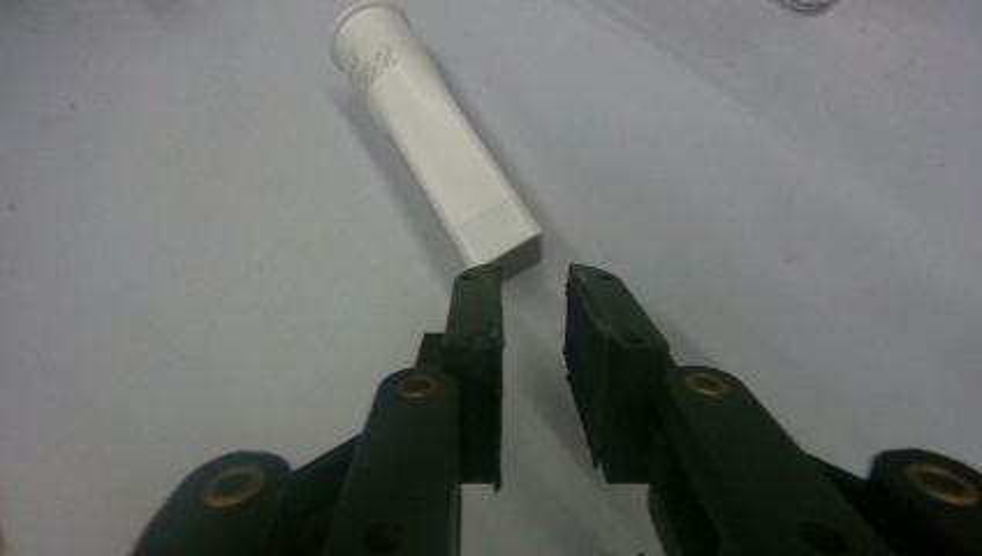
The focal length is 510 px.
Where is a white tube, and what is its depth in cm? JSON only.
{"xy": [376, 49], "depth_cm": 14.0}
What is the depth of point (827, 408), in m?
0.114
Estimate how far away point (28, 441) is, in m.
0.141
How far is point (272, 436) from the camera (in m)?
0.131
